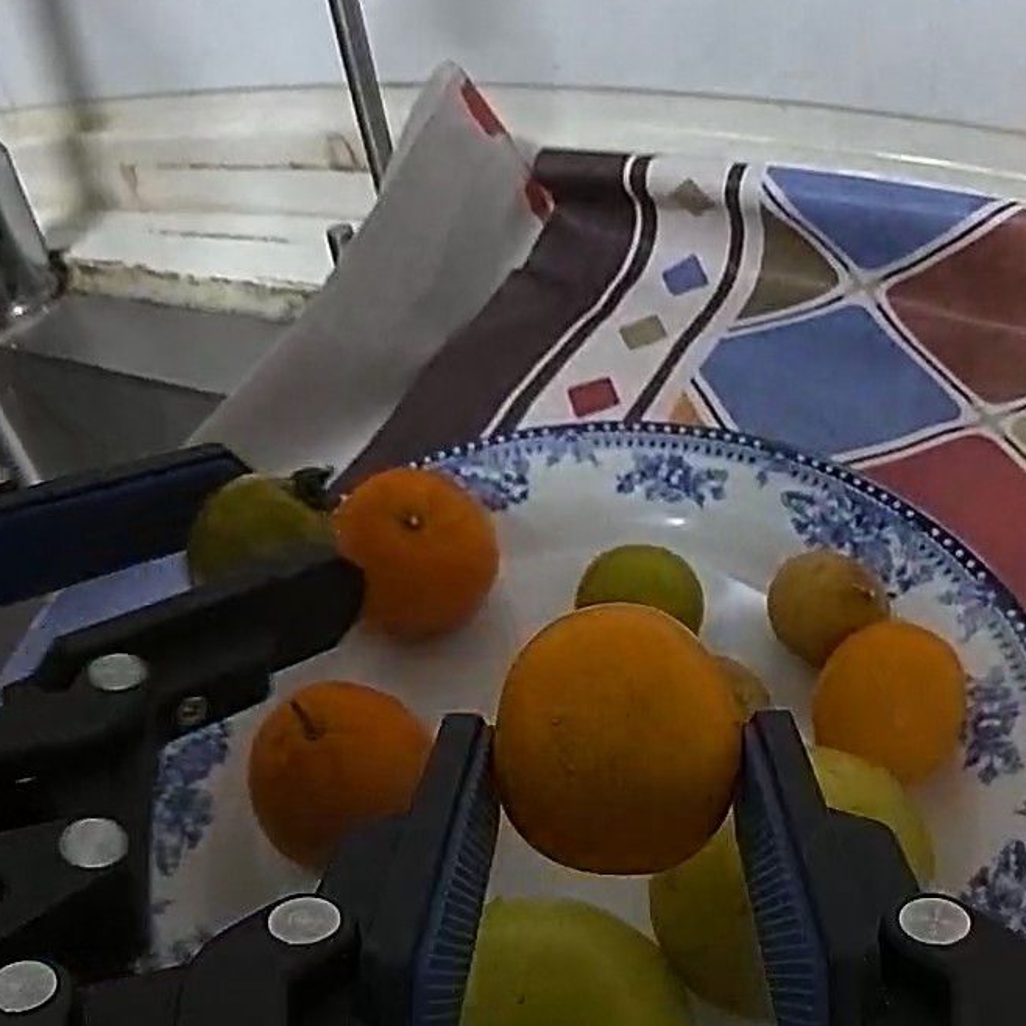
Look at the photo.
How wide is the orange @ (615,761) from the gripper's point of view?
1.2 in, roughly.
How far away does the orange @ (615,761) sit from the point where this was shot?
About 4.2 in from the camera.
